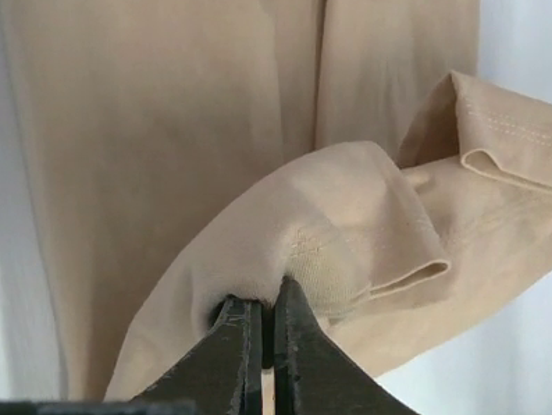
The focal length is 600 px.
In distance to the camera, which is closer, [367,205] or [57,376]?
[367,205]

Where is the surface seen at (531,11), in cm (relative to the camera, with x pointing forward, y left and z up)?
(37.7, -16.0, 12.2)

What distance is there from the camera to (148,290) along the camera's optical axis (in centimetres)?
23.0

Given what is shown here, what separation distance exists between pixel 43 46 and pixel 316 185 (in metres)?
0.100

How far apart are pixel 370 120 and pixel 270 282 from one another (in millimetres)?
181

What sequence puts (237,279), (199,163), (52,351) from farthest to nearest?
(199,163), (52,351), (237,279)

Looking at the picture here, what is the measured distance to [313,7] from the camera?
26.1 cm

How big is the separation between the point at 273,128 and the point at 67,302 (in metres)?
0.110

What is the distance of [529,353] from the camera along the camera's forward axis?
1.546ft

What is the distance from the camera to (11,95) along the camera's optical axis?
190mm

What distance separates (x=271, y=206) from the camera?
0.497 ft

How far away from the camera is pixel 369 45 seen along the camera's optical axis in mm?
287

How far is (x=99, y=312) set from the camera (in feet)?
0.719

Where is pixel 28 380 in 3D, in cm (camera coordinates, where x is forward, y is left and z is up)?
(21.0, 8.8, -6.1)

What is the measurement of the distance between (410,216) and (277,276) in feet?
0.213

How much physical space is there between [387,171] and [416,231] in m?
0.020

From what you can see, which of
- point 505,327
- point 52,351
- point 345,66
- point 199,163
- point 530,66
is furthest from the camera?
point 505,327

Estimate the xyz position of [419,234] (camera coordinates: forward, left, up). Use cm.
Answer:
(18.1, -4.3, -0.8)

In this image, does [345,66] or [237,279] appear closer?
[237,279]

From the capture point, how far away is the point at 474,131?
0.219 meters

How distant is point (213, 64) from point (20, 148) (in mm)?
80

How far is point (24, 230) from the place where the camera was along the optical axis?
200mm

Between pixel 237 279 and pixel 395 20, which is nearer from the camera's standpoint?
pixel 237 279
